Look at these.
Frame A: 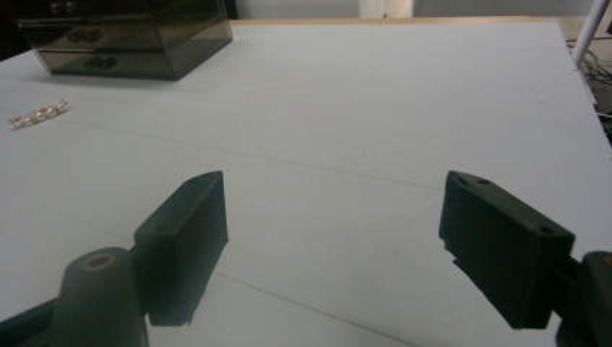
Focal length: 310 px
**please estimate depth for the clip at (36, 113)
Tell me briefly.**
Close to 330 mm.

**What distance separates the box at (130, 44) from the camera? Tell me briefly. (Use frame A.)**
The camera is 349 mm from the box at (130, 44).

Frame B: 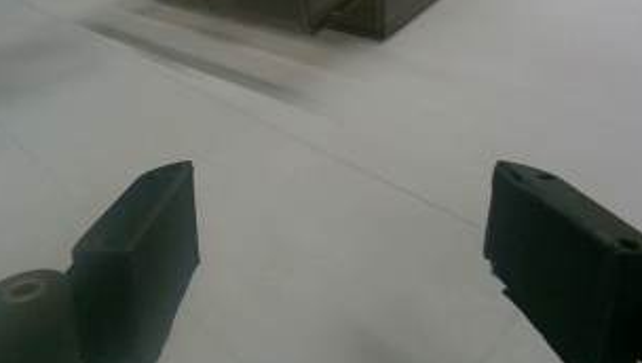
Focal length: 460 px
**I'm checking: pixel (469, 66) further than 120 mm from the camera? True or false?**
True.

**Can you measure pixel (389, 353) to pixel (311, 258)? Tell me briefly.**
Roughly 44 mm in a straight line.

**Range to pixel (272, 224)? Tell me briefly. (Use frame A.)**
Roughly 183 mm.

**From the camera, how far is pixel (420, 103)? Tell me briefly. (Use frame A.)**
It's 262 mm away.

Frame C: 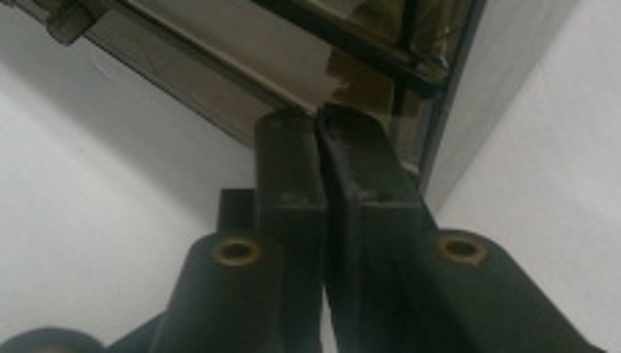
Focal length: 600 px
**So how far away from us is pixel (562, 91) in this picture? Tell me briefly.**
155 mm, roughly.

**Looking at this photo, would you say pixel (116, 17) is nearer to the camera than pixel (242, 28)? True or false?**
False.

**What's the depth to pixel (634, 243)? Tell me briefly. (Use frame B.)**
Looks like 70 mm.

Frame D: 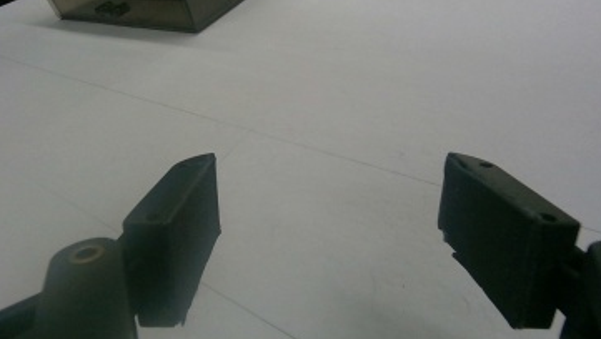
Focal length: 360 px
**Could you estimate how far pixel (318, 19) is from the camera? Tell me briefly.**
I'd say 328 mm.

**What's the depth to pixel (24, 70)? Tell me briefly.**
Approximately 345 mm.

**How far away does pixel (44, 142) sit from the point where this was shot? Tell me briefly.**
The camera is 251 mm from pixel (44, 142).

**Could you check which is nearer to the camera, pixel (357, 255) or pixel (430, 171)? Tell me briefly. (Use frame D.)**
Pretty sure it's pixel (357, 255).

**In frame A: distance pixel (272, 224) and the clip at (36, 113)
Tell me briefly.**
Close to 317 mm.

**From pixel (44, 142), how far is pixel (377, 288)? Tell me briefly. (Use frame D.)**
The distance is about 246 mm.

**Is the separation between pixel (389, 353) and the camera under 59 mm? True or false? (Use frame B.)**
False.

